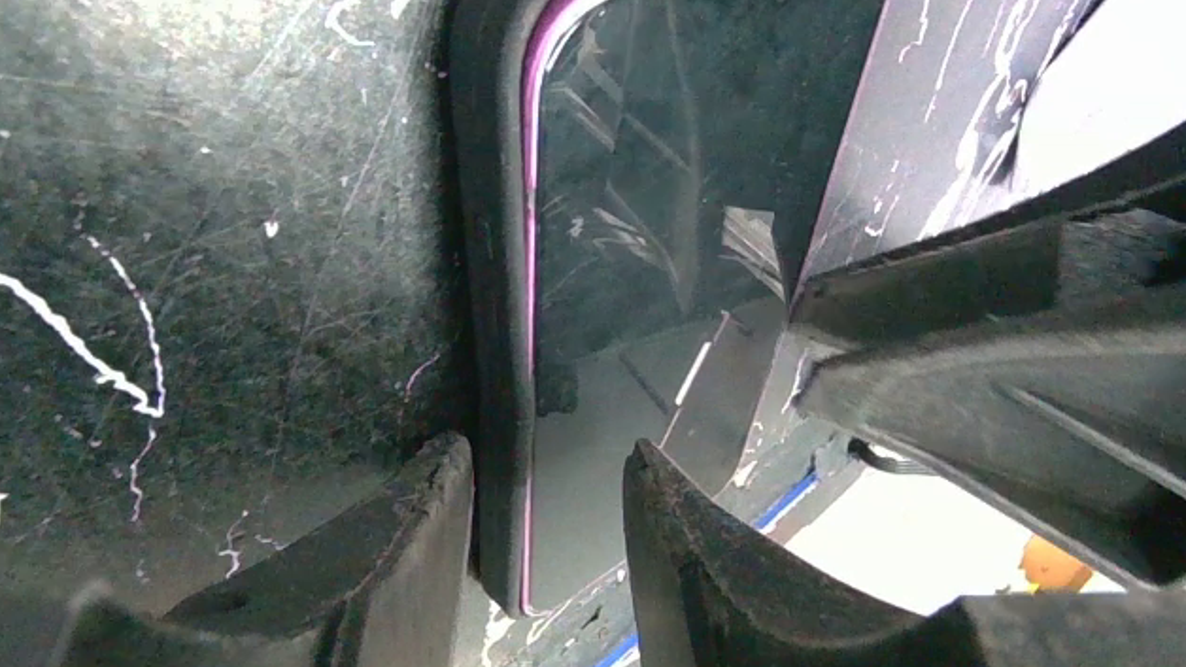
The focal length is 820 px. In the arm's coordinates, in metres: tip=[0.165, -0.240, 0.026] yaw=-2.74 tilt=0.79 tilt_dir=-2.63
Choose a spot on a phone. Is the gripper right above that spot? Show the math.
Phone: at (667, 17)
Spot straight below the gripper: (542, 448)
Gap right in the image ≈ 0.018 m
Gap up in the image ≈ 0.075 m
Image right, in the arm's axes = (cos(yaw), sin(yaw)) = (cos(-2.74), sin(-2.74)) = (-0.920, -0.391)
Image up, in the arm's axes = (-sin(yaw), cos(yaw)) = (0.391, -0.920)
Move = gap right * image right + gap up * image up = 0.018 * (-0.920, -0.391) + 0.075 * (0.391, -0.920) = (0.013, -0.076) m
Target = tip + move = (0.165, -0.240) + (0.013, -0.076) = (0.178, -0.316) m
Length of the move = sqrt(0.013^2 + (-0.076)^2) = 0.077 m
Lined up (within 0.02 m)? 0.077 >= 0.02, so no
